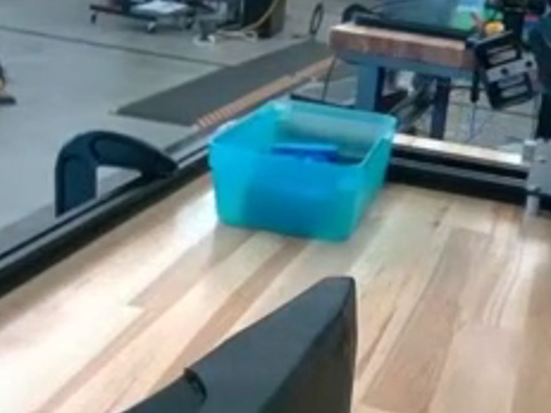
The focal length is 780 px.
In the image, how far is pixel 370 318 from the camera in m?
0.52

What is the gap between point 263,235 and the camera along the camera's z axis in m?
0.64

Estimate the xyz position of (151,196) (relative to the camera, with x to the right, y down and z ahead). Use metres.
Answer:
(-0.099, -0.008, 0.684)

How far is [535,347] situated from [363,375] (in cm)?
12.1

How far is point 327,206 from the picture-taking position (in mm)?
620

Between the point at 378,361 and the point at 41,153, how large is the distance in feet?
10.62

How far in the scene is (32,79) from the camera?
180.77 inches

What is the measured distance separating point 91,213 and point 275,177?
0.449 ft

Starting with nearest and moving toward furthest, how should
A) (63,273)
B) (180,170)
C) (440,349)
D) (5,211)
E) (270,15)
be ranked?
1. (440,349)
2. (63,273)
3. (180,170)
4. (5,211)
5. (270,15)

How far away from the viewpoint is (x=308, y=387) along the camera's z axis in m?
0.08

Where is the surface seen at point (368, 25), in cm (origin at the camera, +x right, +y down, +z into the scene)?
(23.0, -44.8, 190.0)

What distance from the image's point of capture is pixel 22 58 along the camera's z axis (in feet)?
16.40

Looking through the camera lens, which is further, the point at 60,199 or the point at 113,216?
the point at 60,199

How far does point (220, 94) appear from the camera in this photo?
4612 millimetres

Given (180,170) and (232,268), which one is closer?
(232,268)

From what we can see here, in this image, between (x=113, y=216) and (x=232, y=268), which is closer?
(x=232, y=268)

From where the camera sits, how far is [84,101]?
428.8 cm

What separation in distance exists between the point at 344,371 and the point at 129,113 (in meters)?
4.13

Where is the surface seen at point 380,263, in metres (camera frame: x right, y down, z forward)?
(0.082, 0.044, 0.596)

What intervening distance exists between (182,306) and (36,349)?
0.09 metres

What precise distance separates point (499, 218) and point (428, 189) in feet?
0.29

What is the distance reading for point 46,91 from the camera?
4.42 m

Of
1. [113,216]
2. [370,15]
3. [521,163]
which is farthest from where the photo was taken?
[370,15]
